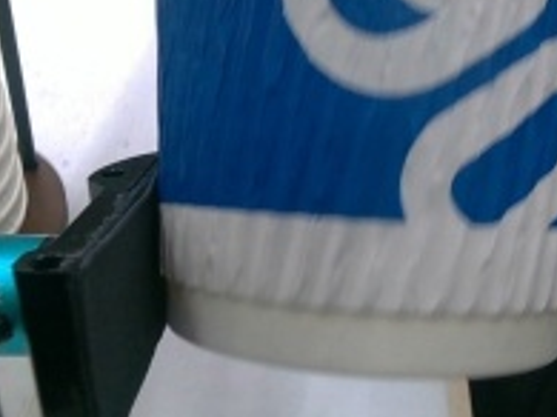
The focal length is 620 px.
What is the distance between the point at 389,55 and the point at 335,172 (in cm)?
1.4

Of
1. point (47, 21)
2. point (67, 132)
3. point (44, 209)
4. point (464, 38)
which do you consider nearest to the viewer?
point (464, 38)

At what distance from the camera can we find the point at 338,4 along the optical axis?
6.6cm

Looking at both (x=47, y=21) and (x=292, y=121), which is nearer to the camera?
(x=292, y=121)

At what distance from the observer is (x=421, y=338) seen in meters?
0.072

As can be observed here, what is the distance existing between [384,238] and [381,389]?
0.209 m

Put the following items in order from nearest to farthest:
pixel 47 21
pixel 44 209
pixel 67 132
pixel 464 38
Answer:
pixel 464 38
pixel 44 209
pixel 67 132
pixel 47 21

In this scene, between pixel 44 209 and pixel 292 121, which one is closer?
pixel 292 121

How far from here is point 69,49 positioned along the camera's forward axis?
396 millimetres

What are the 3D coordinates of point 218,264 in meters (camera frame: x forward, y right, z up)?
(0.079, -0.007, -0.007)

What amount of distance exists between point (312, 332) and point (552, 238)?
0.031 m

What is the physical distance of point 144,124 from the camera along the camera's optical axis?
35.8cm

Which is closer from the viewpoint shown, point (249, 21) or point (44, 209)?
point (249, 21)

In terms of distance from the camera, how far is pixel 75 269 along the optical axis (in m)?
0.071

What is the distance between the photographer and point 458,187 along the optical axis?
69 millimetres

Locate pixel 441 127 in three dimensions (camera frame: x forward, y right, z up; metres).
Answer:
(0.067, 0.018, 0.009)

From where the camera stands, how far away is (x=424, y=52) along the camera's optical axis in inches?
2.59

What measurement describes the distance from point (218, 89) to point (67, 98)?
318 millimetres

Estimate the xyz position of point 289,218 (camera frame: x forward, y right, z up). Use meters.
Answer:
(0.072, 0.001, -0.001)

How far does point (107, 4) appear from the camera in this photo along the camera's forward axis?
0.437 meters

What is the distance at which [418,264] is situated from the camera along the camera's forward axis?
70 millimetres

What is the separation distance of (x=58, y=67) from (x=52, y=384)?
0.343 meters

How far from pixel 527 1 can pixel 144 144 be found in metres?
0.299
